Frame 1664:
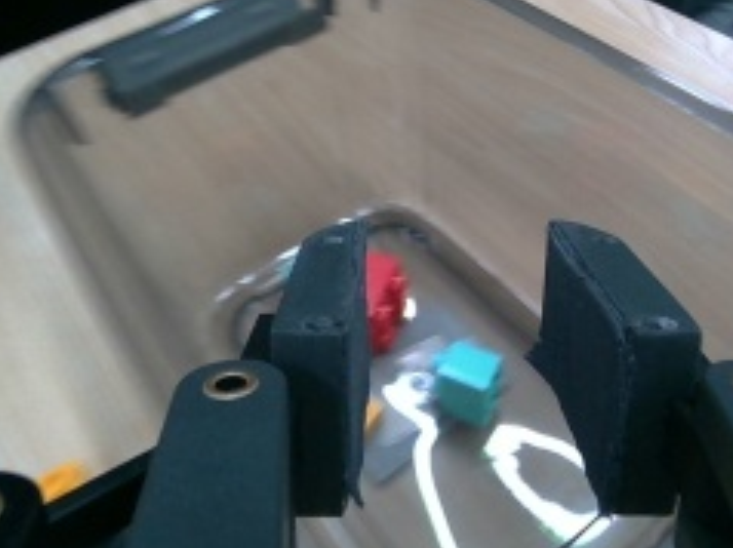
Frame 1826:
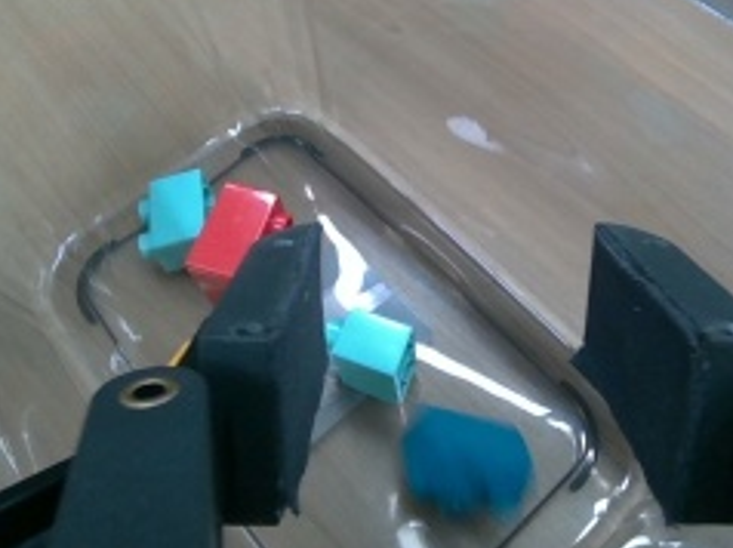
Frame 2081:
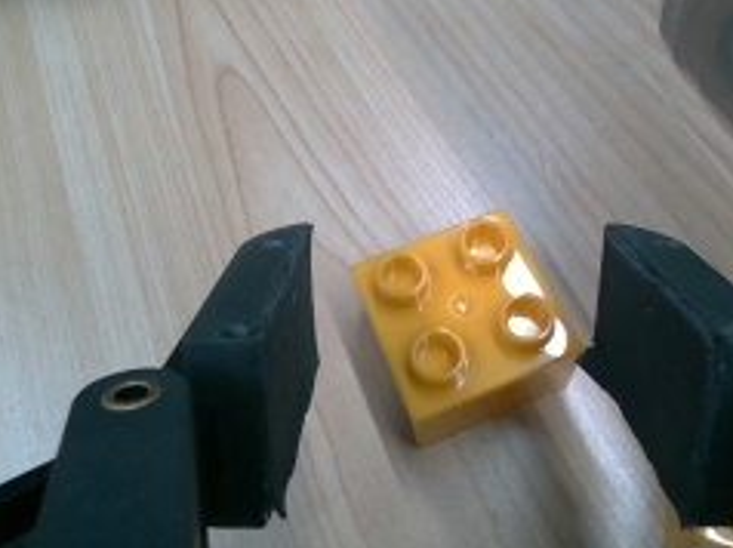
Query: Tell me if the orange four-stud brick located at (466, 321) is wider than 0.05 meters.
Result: No
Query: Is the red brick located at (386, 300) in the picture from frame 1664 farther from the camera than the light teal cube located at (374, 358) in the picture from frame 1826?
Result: Yes
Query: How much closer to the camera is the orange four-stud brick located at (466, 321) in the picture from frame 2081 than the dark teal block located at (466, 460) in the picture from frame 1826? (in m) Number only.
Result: 0.082
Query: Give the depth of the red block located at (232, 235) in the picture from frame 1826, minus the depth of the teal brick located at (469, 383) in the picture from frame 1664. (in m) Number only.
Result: -0.031
